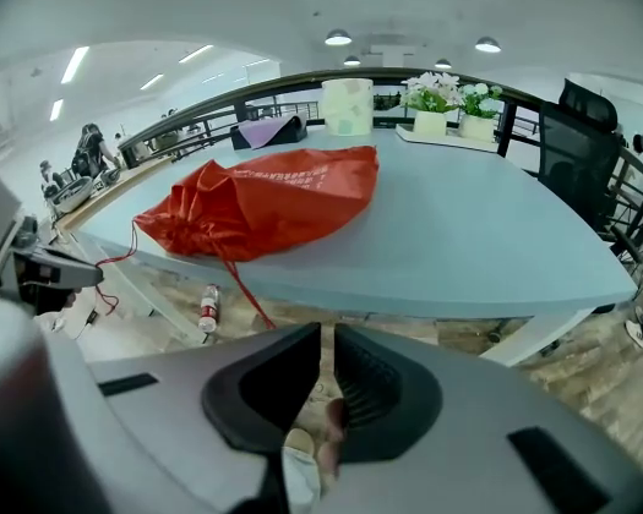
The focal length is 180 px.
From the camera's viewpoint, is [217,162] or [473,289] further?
[217,162]

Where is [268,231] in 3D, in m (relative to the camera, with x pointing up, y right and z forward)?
(0.018, -0.039, 0.134)

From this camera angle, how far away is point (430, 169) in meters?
0.284

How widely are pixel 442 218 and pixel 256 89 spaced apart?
102.2 centimetres

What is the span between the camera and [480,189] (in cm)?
22.3

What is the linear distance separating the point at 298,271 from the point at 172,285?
1.470m

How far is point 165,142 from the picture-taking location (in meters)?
1.750

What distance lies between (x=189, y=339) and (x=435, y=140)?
1408mm

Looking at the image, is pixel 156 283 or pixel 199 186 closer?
pixel 199 186

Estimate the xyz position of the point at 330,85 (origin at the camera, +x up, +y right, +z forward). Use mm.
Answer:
(539, 25, 437)

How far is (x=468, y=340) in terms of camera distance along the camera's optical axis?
71.4 centimetres

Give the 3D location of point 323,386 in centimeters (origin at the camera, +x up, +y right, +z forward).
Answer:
(-53.1, 0.8, 68.7)

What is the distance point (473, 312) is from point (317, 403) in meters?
0.764

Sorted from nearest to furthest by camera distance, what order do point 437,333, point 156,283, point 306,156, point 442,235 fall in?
point 442,235
point 306,156
point 437,333
point 156,283

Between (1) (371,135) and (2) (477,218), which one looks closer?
(2) (477,218)

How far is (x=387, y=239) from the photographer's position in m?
0.165

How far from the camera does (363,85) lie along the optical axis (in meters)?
0.420

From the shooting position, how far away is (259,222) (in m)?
0.125

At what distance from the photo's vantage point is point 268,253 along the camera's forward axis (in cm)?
16.5

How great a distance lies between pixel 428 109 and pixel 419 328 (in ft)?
2.938

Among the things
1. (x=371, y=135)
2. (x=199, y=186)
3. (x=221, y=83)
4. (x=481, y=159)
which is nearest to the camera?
(x=199, y=186)

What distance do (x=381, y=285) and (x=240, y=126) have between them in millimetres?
670

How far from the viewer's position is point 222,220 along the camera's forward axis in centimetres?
12.7
